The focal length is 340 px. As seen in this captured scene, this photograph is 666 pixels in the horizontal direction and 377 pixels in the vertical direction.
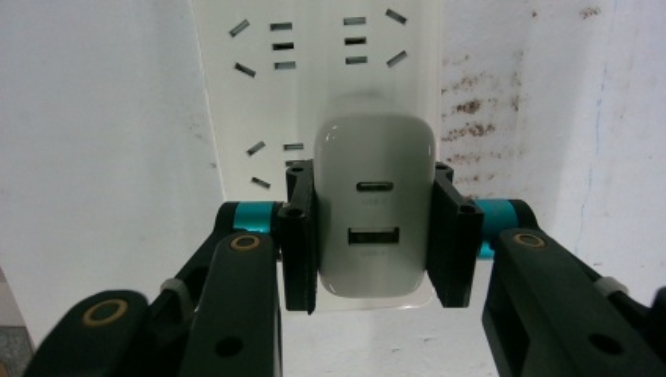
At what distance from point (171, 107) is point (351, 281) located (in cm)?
11.3

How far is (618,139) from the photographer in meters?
0.16

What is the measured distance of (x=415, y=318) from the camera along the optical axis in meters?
0.19

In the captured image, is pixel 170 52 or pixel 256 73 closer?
pixel 256 73

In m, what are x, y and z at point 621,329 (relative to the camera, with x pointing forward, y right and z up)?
(0.051, 0.043, -0.021)

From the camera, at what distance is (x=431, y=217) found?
96mm

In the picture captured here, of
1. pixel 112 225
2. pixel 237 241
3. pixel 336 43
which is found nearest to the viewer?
pixel 237 241

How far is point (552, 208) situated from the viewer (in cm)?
16.9

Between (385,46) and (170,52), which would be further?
(170,52)

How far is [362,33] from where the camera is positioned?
0.12 m

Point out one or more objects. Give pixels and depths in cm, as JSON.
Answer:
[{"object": "white charger", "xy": [374, 209], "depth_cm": 9.2}, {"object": "white power strip", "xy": [314, 71], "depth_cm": 12.1}]

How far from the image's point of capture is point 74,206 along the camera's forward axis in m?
0.17

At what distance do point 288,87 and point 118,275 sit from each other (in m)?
0.14

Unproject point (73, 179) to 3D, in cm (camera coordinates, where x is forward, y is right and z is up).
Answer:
(16.2, -12.4, 0.4)

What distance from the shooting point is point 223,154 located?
0.427 ft

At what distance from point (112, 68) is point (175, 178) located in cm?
5.4

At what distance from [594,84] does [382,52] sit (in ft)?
0.34

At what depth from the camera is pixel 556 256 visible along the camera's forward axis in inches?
2.67
